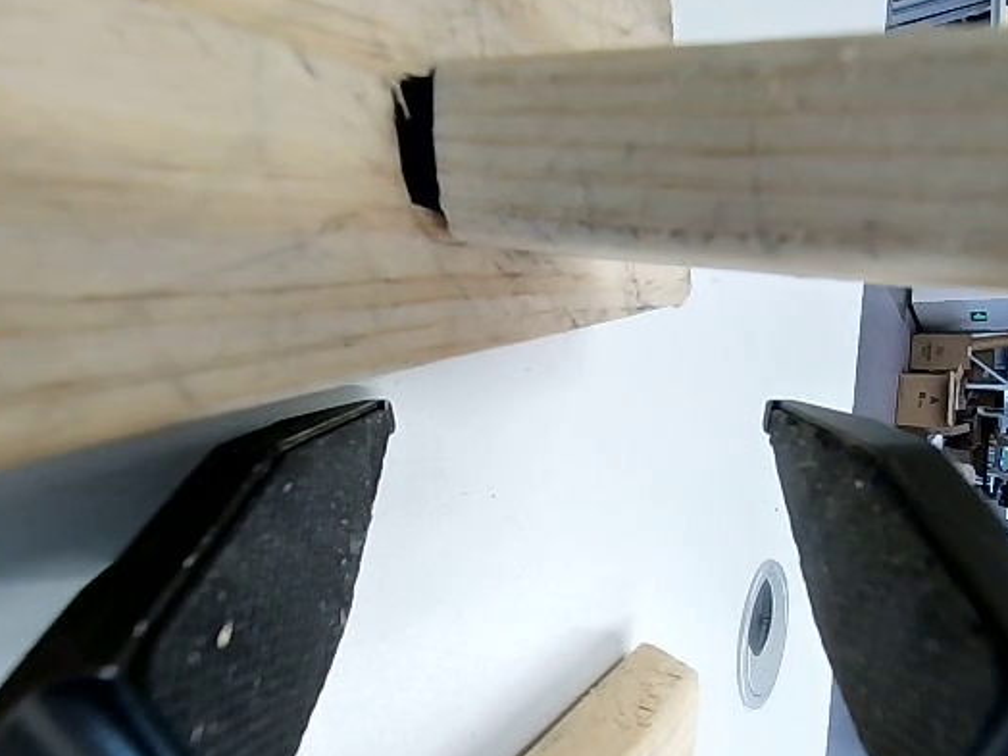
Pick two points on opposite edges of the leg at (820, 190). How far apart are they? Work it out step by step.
Physical size: about 2.1 cm
Endpoints: (820, 39), (820, 276)
Size in the image = 276 - 39 = 237 px
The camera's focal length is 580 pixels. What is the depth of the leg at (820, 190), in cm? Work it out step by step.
Depth = focal length * physical size / size in the image = 580 * 2.1 / 237 = 5.1 cm
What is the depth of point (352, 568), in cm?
8.5
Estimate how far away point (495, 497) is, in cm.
11.6
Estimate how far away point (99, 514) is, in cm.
6.7
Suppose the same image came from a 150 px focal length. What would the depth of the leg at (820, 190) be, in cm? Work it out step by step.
Depth = focal length * physical size / size in the image = 150 * 2.1 / 237 = 1.3 cm
